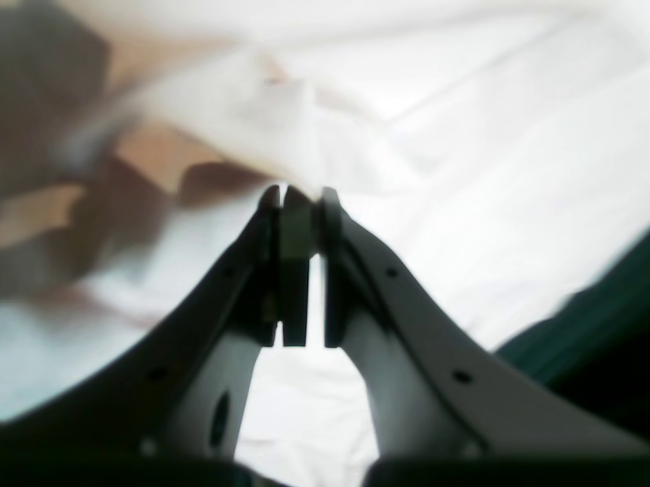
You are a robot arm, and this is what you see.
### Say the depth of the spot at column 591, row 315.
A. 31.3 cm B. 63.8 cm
A

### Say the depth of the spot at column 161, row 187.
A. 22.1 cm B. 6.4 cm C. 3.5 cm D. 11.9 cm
D

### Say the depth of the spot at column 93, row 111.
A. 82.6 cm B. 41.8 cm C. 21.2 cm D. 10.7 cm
D

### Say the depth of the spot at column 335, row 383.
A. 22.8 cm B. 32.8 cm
A

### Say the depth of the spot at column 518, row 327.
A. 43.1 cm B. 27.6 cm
B

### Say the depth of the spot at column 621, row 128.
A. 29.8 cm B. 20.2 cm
B

